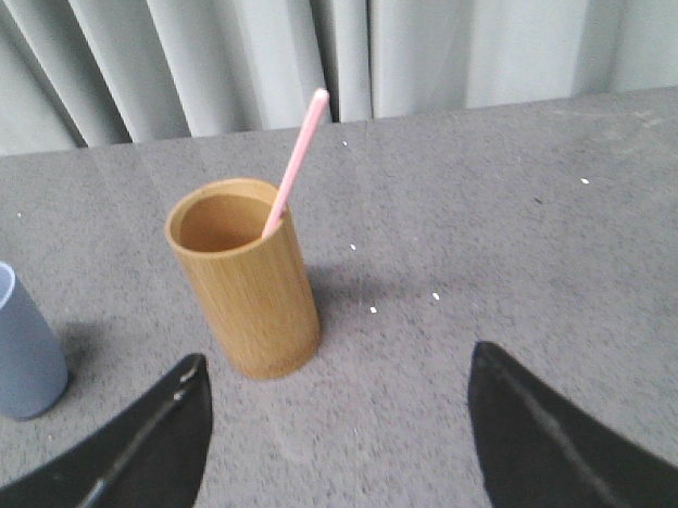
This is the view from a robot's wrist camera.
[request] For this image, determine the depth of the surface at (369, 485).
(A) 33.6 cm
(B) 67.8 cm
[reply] A
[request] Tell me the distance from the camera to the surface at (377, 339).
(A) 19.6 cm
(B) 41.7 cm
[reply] B
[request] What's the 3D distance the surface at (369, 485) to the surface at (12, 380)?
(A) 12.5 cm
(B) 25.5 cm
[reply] B
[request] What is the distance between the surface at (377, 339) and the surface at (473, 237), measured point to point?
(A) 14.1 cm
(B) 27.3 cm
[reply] A
